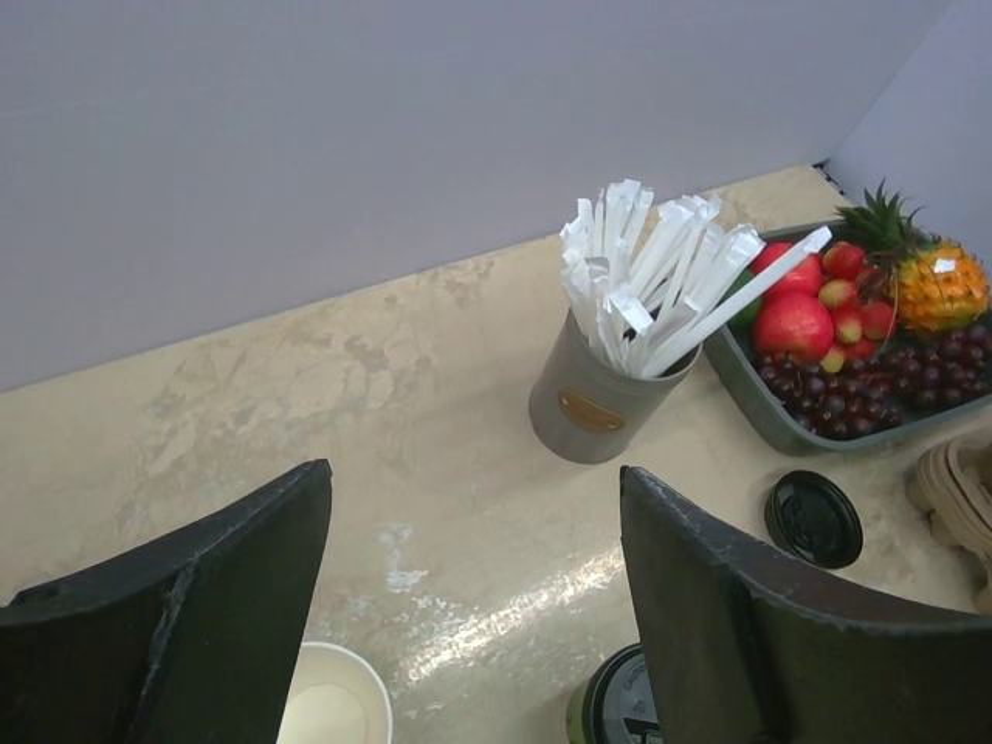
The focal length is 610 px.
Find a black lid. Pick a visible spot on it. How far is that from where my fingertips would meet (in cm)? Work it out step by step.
Where the fingertips would meet: at (472, 476), depth ~ 14.8 cm
Black lid: at (811, 518), depth ~ 56.3 cm
Forward = object depth - fingertip depth = 56.3 - 14.8 = 41.5 cm
Right of the fingertips ~ 29.5 cm
Down from the fingertips ~ 10.8 cm
Total distance = sqrt(forward**2 + right**2 + down**2) = sqrt(41.5**2 + 29.5**2 + 10.8**2) = 52.0 cm
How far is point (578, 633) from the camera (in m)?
0.485
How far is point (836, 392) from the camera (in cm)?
59.0
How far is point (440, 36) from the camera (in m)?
0.434
